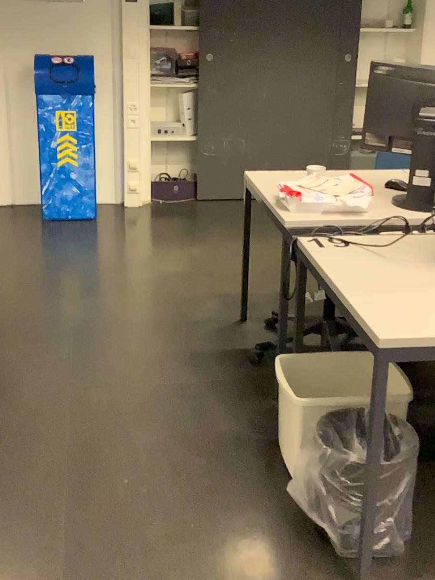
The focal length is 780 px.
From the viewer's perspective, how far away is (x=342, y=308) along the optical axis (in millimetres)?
2138

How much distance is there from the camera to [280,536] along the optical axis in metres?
2.35

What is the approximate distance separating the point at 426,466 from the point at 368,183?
112 cm

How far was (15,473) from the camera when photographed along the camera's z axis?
8.55ft

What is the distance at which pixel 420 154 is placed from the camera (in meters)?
3.09

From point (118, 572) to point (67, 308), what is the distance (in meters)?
1.90

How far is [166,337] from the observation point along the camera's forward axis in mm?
3614

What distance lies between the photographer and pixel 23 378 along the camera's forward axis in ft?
10.5

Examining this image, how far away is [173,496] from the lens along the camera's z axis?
8.28 feet

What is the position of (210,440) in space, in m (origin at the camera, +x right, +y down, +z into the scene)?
(-0.02, 0.53, 2.83)

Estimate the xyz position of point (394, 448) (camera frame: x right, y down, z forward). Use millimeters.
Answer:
(506, 450, 2284)

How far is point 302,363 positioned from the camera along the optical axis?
2.76m

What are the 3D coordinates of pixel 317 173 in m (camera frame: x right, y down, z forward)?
(0.43, -0.50, 3.33)

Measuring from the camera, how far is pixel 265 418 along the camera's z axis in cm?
299
